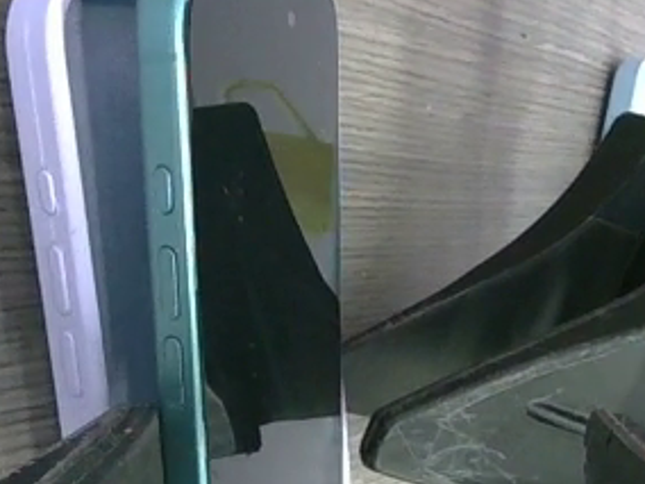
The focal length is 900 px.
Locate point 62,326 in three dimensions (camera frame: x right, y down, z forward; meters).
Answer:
(-0.043, 0.014, 0.150)

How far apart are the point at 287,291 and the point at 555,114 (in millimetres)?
182

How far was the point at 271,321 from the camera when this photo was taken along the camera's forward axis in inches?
6.56

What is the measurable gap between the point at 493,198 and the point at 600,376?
0.109 meters

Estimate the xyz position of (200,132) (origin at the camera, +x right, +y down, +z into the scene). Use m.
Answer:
(-0.019, -0.017, 0.146)

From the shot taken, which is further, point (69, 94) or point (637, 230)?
point (637, 230)

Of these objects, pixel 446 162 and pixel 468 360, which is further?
pixel 446 162

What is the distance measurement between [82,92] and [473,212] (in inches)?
6.27

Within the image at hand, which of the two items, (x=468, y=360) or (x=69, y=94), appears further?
(x=468, y=360)

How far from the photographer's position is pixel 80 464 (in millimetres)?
115

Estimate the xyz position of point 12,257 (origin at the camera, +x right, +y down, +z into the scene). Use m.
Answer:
(-0.053, 0.003, 0.157)

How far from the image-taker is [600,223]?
23.0 centimetres

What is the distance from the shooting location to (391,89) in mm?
242

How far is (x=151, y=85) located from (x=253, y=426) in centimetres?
6.3

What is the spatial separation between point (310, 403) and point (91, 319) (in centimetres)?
5.2

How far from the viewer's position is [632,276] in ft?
0.772

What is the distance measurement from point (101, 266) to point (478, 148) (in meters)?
0.160

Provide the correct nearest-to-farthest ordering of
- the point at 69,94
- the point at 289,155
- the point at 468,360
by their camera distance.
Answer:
the point at 69,94
the point at 289,155
the point at 468,360

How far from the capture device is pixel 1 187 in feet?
0.510

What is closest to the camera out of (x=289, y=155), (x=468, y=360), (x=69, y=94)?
(x=69, y=94)

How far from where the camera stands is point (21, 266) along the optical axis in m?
0.158

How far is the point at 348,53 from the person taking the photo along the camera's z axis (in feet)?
0.745

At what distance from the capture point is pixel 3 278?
0.511 ft
